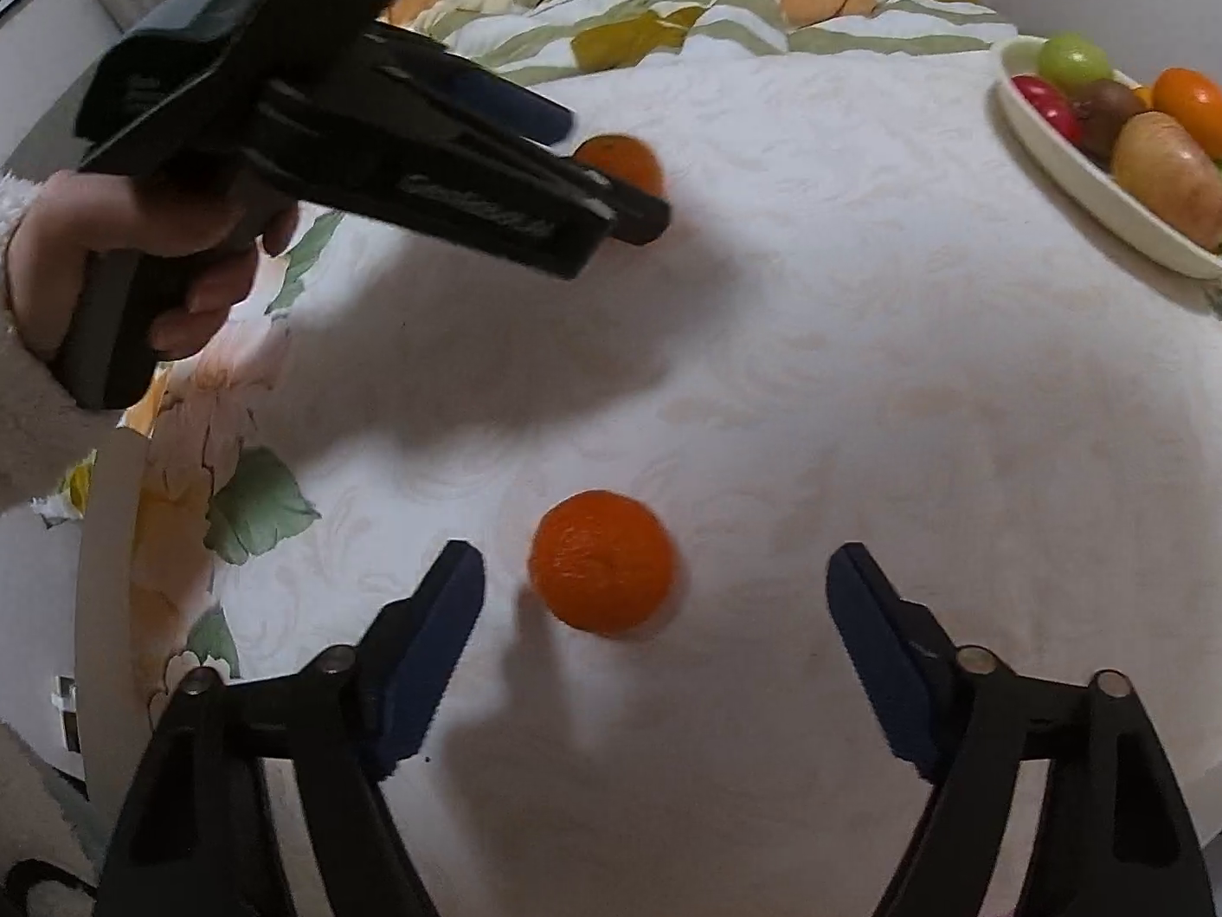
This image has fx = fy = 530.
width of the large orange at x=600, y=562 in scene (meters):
0.033
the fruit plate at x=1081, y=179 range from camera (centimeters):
16.0
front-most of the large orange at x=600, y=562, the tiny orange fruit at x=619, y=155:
large orange
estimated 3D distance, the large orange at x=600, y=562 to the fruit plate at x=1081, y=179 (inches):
9.8
